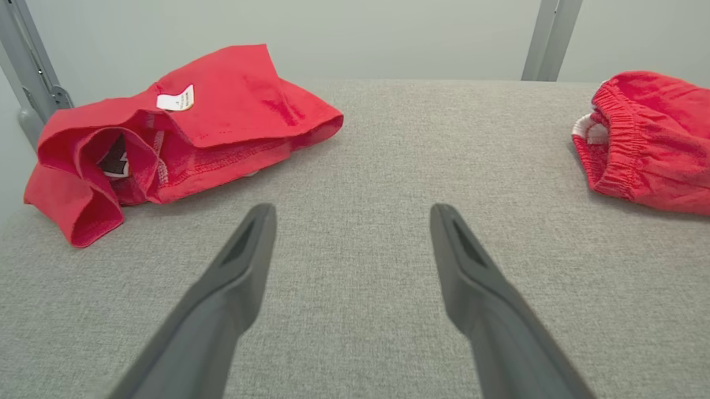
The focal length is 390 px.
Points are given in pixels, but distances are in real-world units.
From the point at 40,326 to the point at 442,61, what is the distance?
29.28 inches

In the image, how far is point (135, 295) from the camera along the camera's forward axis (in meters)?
0.217

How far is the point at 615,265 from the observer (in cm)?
23.2

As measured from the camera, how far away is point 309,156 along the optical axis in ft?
1.042

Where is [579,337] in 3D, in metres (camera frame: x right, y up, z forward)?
(0.116, -0.071, 0.201)

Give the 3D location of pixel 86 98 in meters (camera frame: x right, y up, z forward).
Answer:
(-0.581, 0.218, 0.801)

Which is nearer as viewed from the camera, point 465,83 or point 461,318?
point 461,318

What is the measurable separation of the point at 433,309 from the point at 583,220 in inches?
5.02

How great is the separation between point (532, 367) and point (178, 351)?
5.8cm

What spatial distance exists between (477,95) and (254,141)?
0.877ft

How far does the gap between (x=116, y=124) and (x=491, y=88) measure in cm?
38.4

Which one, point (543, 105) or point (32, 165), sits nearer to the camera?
point (543, 105)

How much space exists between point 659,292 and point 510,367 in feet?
0.695

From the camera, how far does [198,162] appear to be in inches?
10.12

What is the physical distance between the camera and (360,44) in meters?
0.743

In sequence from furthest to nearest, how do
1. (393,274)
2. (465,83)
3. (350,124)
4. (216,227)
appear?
(465,83), (350,124), (216,227), (393,274)

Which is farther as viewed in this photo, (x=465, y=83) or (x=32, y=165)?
(x=32, y=165)

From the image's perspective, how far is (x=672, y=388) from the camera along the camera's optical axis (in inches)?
7.24

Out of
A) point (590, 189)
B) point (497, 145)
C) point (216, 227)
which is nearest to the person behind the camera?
point (216, 227)

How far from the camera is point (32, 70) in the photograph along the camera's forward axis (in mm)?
691

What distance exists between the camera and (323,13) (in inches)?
27.93

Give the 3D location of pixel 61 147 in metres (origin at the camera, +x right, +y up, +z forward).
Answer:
(-0.176, 0.031, 0.221)

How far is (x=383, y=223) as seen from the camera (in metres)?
0.257
